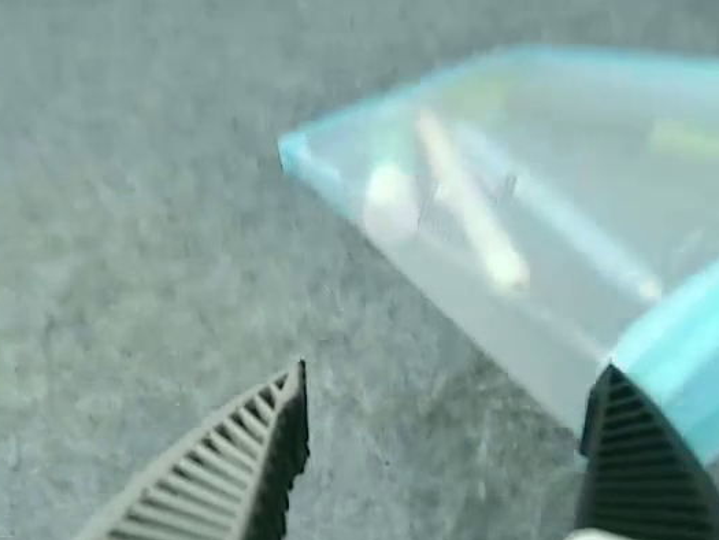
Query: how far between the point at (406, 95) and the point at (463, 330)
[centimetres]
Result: About 13.0 cm
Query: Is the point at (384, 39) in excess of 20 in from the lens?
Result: No
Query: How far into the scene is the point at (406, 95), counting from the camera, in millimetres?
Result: About 309 mm
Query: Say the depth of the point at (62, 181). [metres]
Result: About 0.305 m
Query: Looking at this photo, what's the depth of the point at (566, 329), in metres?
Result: About 0.201 m
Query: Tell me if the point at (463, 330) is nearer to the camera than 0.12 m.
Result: No
